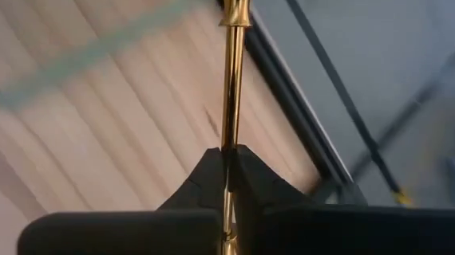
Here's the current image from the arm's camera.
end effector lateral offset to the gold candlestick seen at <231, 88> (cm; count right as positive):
0.1
